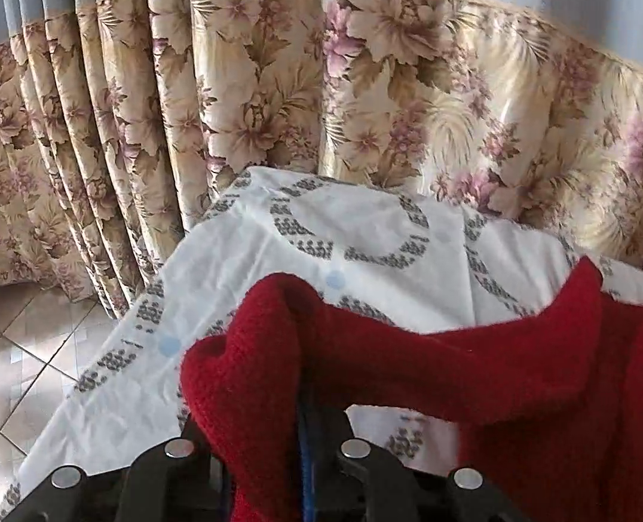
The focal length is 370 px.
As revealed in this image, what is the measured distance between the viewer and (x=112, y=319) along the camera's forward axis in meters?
1.104

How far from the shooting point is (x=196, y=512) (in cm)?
6.0

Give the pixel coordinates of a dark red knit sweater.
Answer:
[492, 360]

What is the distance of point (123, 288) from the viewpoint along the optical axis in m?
0.880

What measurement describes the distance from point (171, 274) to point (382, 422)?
21.1 cm

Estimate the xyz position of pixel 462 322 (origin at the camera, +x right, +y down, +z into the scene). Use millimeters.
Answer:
(116, 47, 283)

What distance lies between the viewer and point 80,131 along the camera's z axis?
0.588m

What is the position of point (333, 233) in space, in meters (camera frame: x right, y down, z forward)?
(0.012, -0.025, 0.345)

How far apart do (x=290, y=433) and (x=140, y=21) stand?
62.7 cm

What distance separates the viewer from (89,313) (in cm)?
111.0

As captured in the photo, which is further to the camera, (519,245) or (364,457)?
(519,245)

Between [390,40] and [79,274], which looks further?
[79,274]

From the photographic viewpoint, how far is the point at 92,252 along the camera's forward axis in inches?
32.32

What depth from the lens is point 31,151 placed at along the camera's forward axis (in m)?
0.718

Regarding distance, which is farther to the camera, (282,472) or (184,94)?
(184,94)

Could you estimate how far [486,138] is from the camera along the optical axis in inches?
17.69

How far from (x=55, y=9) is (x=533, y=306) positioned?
833 millimetres

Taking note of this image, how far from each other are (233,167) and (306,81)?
197 mm
